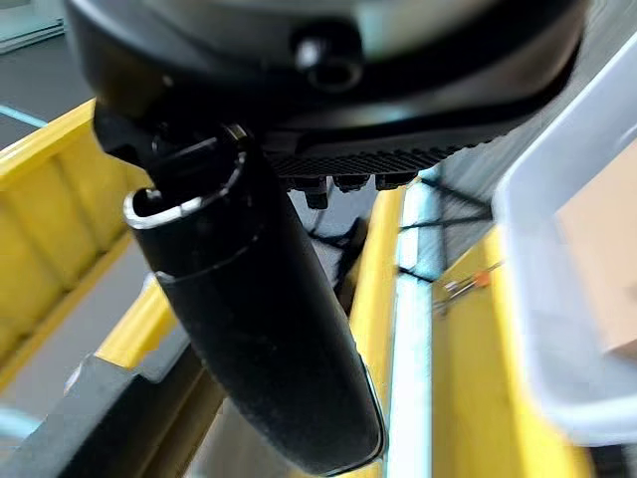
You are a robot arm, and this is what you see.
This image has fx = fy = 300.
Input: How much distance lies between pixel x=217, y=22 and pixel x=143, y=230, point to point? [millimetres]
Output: Roughly 36 mm in a straight line.
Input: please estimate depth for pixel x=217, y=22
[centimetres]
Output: Depth: 4.4 cm.
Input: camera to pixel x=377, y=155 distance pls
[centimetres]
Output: Estimated at 6.6 cm.
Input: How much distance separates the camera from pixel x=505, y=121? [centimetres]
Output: Depth: 5.5 cm.
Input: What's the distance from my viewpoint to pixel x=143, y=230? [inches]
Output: Looks like 2.2 in.
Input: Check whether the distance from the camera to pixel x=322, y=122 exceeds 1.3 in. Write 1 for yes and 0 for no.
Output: 1
